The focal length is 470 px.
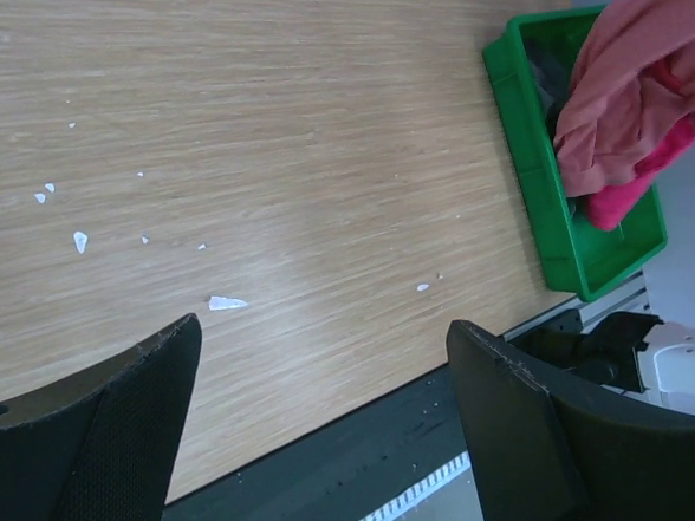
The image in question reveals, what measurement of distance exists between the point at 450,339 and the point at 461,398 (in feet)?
0.061

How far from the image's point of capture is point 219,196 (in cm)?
41.1

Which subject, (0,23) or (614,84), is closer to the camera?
(0,23)

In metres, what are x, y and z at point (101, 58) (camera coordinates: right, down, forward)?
(-0.197, -0.162, 0.366)

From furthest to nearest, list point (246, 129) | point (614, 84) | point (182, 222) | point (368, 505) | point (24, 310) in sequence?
1. point (614, 84)
2. point (368, 505)
3. point (246, 129)
4. point (182, 222)
5. point (24, 310)

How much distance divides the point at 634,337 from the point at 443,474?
257mm

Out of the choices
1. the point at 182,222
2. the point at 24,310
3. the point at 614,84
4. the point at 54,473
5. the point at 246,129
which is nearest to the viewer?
the point at 54,473

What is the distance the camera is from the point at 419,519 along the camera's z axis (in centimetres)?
50.3

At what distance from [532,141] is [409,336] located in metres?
0.295

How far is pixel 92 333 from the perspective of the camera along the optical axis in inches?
13.77

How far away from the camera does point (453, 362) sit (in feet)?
0.463

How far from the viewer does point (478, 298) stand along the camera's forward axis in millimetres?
580

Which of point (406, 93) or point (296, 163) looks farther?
point (406, 93)

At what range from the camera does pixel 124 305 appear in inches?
14.30

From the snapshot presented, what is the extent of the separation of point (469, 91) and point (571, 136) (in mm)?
137

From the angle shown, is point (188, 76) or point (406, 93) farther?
point (406, 93)

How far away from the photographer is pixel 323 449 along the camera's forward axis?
44.8 centimetres

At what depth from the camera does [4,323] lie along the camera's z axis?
1.050 feet

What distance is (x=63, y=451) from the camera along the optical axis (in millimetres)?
69

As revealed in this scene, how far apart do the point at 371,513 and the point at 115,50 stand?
0.491 meters

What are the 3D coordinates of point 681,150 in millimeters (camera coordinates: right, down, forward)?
(413, -136, 578)

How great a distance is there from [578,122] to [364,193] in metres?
0.279

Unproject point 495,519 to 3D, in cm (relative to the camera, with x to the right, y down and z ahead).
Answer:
(3.4, 6.0, 10.6)
